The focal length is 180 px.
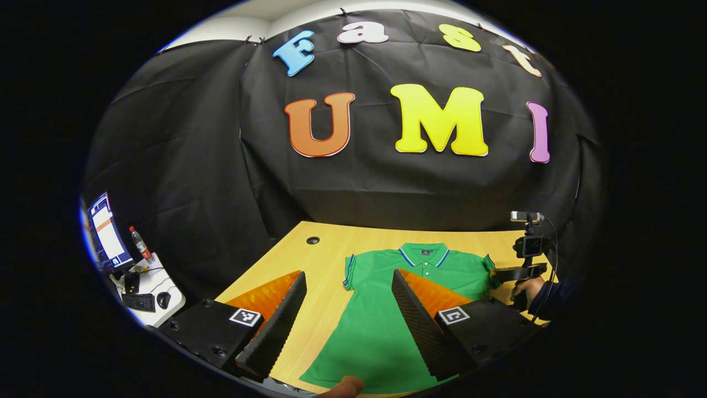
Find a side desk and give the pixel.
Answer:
(144, 291)

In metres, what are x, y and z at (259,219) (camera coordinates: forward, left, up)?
(0.812, 0.469, -0.094)

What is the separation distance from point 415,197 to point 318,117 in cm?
51.7

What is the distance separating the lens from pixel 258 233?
2.662 feet

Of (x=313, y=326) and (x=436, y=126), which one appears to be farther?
(x=436, y=126)

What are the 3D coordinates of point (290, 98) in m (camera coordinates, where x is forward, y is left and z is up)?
(0.620, 0.270, 0.526)

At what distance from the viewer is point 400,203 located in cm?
65.2

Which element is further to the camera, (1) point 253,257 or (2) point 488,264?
(1) point 253,257

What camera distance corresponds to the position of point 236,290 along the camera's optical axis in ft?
1.230

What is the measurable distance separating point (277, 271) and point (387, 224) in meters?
0.464

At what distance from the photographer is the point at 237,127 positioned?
66.1 centimetres

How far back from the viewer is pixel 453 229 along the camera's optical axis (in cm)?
63.2

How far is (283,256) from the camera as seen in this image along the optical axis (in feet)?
1.855

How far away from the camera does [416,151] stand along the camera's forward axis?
561mm

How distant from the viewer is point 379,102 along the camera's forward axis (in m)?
0.543

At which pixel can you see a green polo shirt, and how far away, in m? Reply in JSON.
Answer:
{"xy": [386, 320], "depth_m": 0.298}

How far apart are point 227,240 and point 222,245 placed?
0.132ft

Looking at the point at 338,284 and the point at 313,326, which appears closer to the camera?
the point at 313,326

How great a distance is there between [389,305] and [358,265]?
18.6 centimetres
